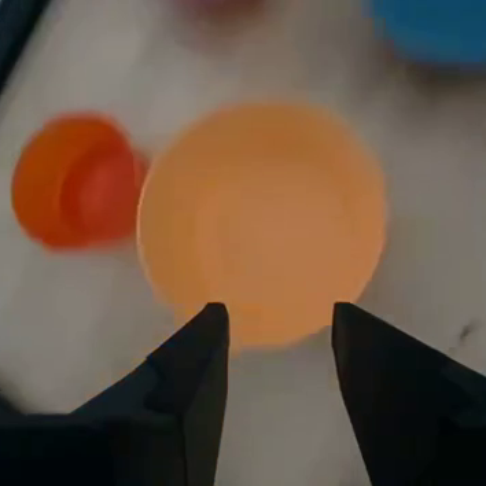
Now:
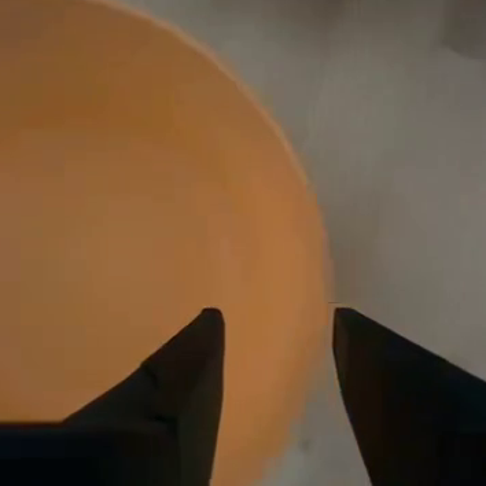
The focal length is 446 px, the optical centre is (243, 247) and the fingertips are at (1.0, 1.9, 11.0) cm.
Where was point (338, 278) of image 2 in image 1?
[395, 264]
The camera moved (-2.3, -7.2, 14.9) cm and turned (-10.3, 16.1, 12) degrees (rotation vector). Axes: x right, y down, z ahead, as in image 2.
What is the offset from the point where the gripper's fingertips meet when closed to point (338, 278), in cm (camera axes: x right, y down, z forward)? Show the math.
In image 1: (395, 264)
Lens distortion: small
Corrected for the turn = (395, 264) rotated by (10.3, -16.1, -12) degrees = (258, 167)
Disparity in y = 167 − 278 = -111 px
Pixels from centre = 167 − 247 = -80 px
Depth = (focal length × move down − pixels from centre × move ahead) / disparity = (446 × (-7.2) − (-80) × 14.9) / (-111) = (-3211.2 − (-1192)) / (-111) = -2019.2 / (-111) = 18.2 cm
Right of the camera = (x − centre x) × depth / focal length = (338 − 243) × 18.2 / 446 = 3.9 cm
Down from the camera = (y − centre y) × depth / focal length = (278 − 247) × 18.2 / 446 = 1.3 cm
Offset = (right, down, depth) − fingertips = (3.9, 1.3, 18.2) − (1.0, 1.9, 11.0) = (2.9, -0.6, 7.2) cm
Between the fingers? no
